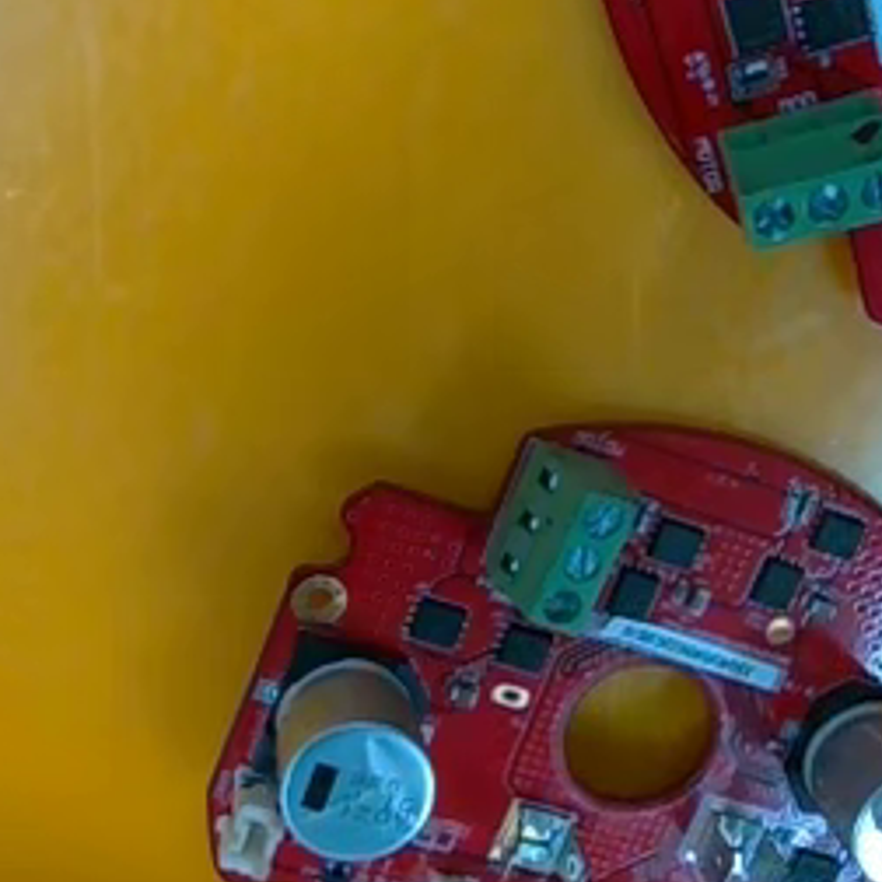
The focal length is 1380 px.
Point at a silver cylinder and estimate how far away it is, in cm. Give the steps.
Position in the image: (351, 764)
Edge pixels: (346, 659), (362, 858)
Apparent size = √((362 − 346)² + (858 − 659)²) = 200 px
Actual size ≈ 2.1 cm
Depth = focal length × actual size / apparent size = 1380 × 2.1 / 200 = 14.5 cm
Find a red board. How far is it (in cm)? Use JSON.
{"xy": [488, 733], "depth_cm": 16.0}
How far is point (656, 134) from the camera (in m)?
0.142
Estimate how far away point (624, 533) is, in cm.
14.1
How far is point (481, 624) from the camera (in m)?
0.156
